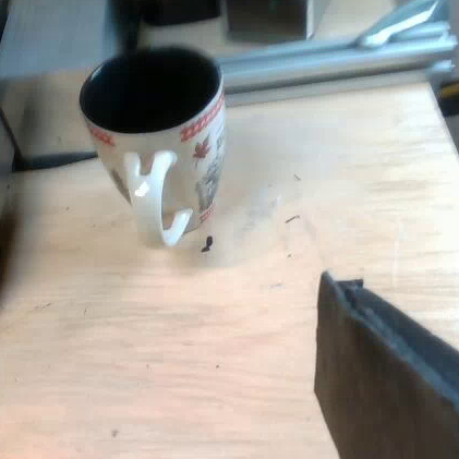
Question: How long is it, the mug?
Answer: 11.8cm

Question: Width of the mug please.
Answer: 7.5cm

